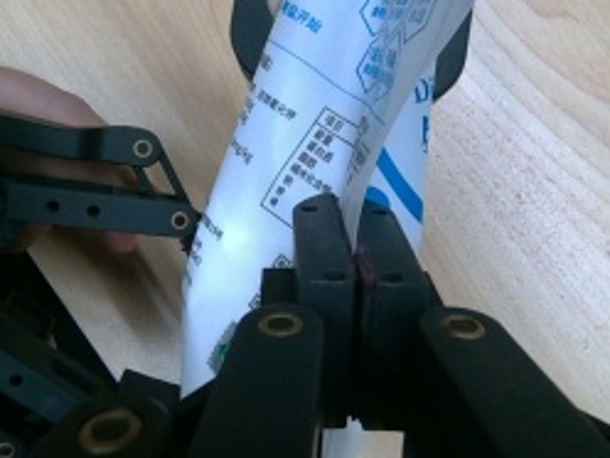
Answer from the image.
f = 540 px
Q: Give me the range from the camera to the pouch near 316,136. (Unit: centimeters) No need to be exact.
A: 12 cm.
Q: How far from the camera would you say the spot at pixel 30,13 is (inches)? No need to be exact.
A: 10 in.
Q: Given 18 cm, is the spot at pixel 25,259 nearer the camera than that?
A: No.
